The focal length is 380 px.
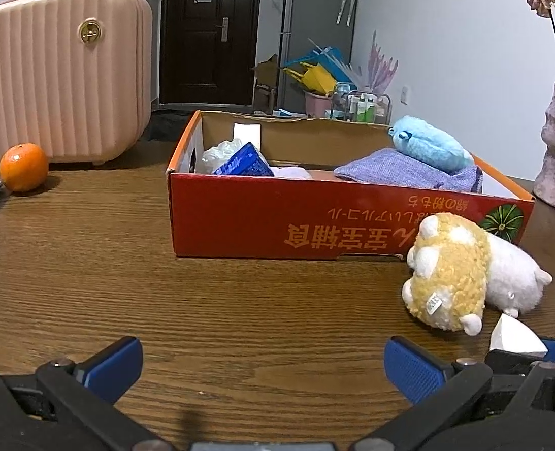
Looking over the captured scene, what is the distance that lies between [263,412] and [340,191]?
0.17m

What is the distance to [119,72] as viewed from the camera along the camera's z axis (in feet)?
1.32

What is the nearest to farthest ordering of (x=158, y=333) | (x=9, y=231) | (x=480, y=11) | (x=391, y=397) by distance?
(x=391, y=397)
(x=158, y=333)
(x=9, y=231)
(x=480, y=11)

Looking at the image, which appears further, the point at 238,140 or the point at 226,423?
the point at 238,140

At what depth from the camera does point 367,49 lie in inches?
93.74

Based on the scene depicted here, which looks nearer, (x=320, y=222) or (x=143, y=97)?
(x=320, y=222)

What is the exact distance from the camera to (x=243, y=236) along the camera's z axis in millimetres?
291

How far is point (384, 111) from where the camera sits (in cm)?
197.4

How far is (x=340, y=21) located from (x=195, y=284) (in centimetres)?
298.8

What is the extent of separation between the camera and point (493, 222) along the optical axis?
0.31 metres

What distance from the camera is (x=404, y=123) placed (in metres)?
0.36

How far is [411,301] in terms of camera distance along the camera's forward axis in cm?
24.3

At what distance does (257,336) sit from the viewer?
0.23m

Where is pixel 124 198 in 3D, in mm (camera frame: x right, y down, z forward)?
(-163, -30, 383)

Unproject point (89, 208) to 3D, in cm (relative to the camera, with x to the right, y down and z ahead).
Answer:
(-19.4, -1.9, 36.0)

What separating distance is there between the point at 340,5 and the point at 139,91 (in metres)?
2.74

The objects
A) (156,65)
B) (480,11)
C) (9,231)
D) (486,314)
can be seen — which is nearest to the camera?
(486,314)

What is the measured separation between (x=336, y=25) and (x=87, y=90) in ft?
9.16

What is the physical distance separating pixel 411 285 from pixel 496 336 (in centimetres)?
7.0

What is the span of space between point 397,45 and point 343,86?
47.6cm

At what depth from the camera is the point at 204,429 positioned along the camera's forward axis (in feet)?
0.54

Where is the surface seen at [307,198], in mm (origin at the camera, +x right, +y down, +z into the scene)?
(22, -20, 278)

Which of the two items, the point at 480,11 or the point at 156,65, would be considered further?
the point at 156,65
